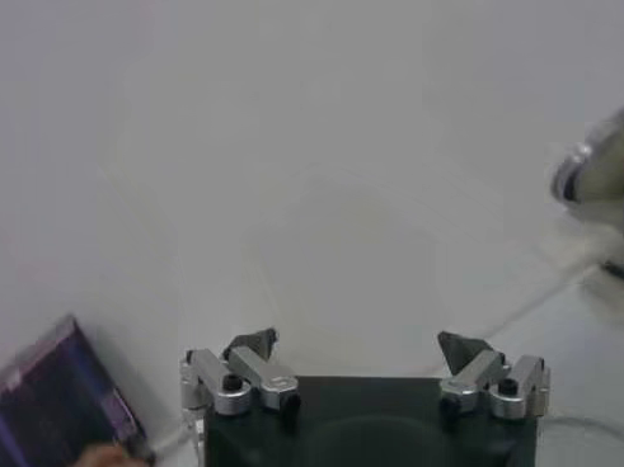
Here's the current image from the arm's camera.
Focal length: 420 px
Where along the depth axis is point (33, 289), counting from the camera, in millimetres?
796 mm
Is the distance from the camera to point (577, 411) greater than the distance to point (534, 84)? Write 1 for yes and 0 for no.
0
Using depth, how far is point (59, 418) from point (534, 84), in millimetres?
980 mm
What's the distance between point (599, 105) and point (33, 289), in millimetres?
1000 mm
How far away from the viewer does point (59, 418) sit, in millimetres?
780 mm
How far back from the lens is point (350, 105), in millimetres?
652 mm
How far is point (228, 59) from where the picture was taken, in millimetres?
674 mm
